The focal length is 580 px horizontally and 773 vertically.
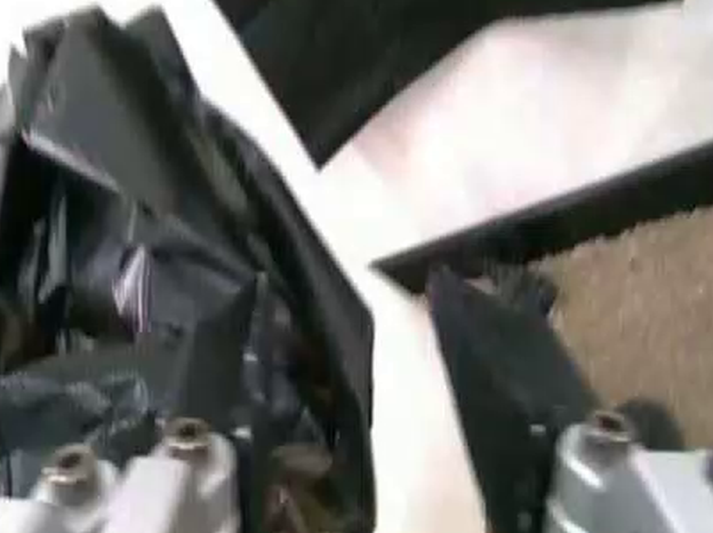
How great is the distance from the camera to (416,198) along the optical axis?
588 millimetres

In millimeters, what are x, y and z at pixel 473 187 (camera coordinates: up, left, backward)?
(56, -108, -569)

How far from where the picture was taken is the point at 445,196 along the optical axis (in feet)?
1.912

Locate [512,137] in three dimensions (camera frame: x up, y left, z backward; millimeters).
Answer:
(84, -134, -529)

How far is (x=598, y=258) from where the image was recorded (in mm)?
567

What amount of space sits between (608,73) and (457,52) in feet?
0.383

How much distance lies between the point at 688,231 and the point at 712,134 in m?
0.063

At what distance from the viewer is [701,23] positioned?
17.69 inches

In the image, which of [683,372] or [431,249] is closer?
[683,372]

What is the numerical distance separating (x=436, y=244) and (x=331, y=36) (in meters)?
0.229

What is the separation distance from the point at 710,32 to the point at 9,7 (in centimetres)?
58.2

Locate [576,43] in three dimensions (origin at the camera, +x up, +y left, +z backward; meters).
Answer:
(0.127, -0.166, -0.469)

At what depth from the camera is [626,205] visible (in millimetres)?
545

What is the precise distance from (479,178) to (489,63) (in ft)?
0.316

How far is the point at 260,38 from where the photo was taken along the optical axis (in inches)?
17.67

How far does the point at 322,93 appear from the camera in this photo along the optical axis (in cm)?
47.8

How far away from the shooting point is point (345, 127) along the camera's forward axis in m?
0.496

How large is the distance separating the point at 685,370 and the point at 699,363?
0.010 meters

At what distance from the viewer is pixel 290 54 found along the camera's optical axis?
45.9 centimetres
